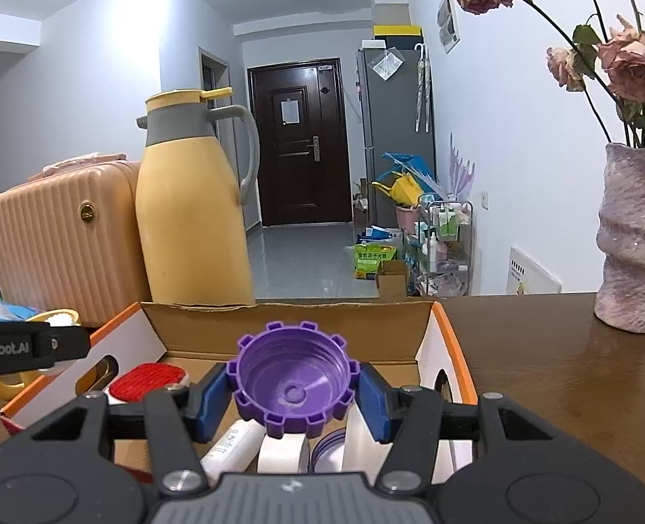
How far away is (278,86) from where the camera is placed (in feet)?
13.990

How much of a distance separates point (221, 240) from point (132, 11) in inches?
114.97

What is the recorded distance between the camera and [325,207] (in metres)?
4.591

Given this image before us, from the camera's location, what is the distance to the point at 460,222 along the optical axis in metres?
1.850

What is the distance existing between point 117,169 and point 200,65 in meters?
3.263

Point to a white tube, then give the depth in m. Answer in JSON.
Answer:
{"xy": [232, 443], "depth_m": 0.229}

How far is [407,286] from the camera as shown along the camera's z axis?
7.144 ft

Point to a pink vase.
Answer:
(634,243)

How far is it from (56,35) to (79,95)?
75.5 cm

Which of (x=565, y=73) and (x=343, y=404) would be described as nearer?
(x=343, y=404)

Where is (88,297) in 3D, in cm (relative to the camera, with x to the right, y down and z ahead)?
(-32.4, 4.6, 44.4)

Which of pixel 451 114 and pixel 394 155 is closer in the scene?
pixel 451 114

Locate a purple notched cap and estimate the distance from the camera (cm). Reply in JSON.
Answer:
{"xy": [293, 385], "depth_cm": 14.1}

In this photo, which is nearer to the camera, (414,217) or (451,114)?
(451,114)

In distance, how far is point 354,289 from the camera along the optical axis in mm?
2673

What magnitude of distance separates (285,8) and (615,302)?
4415 mm

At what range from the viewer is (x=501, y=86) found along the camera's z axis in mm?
1279

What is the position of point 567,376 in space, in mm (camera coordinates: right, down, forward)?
(259, 114, 316)

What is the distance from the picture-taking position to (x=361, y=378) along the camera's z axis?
128 millimetres

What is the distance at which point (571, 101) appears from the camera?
31.29 inches
